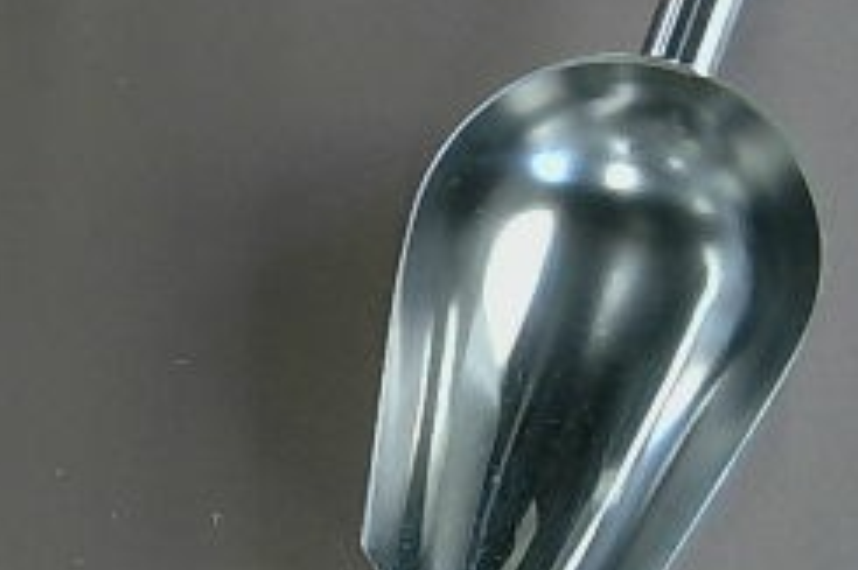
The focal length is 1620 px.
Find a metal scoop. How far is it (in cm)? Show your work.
Position in the image: (607, 285)
Opposite edges: (487, 101), (813, 209)
Span in the image = sqrt((813 - 487)^2 + (209 - 101)^2) = 343 px
Actual span: about 8.1 cm
Distance from the camera = focal length * actual span / span in the image = 1620 * 8.1 / 343 = 38.3 cm
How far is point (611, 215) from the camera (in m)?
0.40
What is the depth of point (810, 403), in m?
0.42
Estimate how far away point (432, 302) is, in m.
0.40
